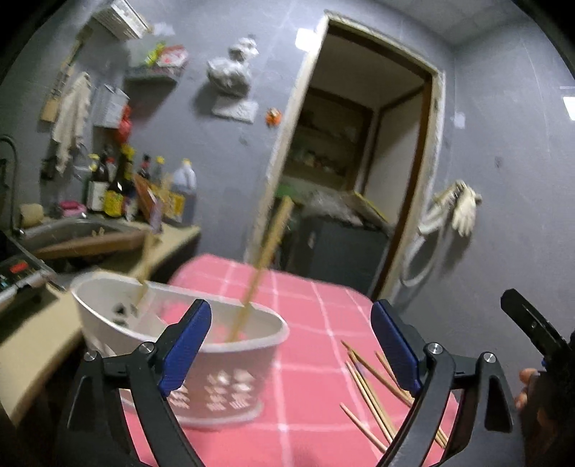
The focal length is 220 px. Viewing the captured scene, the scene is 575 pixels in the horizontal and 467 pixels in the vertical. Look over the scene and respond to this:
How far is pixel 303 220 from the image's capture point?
5.266 feet

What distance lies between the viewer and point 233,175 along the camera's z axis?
0.812 m

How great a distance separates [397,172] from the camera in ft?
4.664

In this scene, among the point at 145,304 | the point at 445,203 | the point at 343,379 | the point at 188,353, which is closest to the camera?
the point at 188,353

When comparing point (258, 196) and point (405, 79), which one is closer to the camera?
point (258, 196)

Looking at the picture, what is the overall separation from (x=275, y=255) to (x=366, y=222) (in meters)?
0.849

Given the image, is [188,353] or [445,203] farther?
[445,203]

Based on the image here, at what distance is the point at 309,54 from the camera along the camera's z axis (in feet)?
2.314

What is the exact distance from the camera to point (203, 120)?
0.737 m

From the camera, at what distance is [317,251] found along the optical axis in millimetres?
1302

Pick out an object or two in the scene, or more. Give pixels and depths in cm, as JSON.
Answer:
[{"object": "white utensil holder", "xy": [229, 373], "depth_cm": 13.6}]

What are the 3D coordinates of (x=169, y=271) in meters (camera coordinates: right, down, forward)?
(-0.517, 0.128, 0.852)

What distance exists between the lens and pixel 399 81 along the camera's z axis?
1340 millimetres

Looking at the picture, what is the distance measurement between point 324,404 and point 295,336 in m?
0.140

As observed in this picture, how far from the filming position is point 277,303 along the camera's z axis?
0.427 metres

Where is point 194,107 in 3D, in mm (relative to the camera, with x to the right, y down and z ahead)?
(-384, -549, 716)

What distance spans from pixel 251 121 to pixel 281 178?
1332 millimetres

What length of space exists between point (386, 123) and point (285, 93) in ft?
4.578
